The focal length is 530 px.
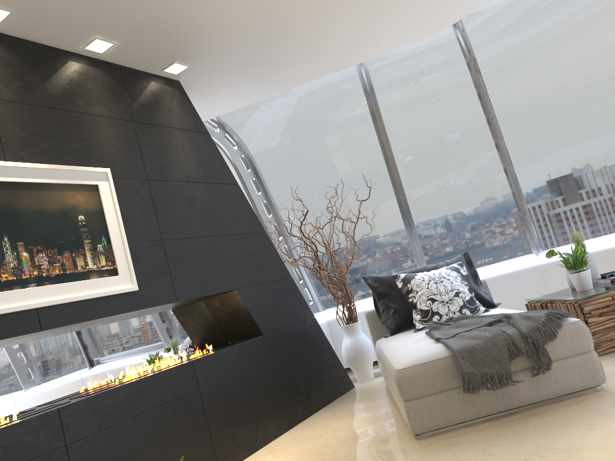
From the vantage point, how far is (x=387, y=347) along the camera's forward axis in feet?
13.4

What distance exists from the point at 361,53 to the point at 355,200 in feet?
6.54

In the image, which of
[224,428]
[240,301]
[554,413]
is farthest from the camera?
[240,301]

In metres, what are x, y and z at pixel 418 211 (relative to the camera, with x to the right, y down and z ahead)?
(1.31, -0.22, 6.24)

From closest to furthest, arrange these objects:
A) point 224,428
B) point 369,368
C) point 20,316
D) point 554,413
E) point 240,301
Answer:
point 20,316 < point 554,413 < point 224,428 < point 240,301 < point 369,368

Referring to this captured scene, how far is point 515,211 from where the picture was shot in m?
6.09

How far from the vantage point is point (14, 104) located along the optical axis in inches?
119

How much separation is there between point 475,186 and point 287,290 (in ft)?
8.96

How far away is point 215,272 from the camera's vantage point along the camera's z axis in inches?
157

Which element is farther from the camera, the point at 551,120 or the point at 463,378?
the point at 551,120

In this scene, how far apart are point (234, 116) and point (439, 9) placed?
8.59 feet

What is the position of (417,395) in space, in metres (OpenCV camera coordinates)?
(0.64, 0.95, 3.08)

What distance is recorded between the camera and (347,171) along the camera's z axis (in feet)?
20.5

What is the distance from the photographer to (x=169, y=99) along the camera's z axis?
413cm

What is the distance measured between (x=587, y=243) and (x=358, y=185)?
2.51 meters

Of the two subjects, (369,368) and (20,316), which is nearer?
(20,316)

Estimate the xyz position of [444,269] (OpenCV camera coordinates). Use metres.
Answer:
(1.17, 0.34, 4.54)

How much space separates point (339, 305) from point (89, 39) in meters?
4.29

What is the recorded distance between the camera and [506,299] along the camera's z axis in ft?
18.7

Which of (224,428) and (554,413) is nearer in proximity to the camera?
(554,413)

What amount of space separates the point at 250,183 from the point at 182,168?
2.26 metres

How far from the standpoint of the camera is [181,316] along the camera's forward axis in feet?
13.4

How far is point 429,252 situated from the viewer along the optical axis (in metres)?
6.34
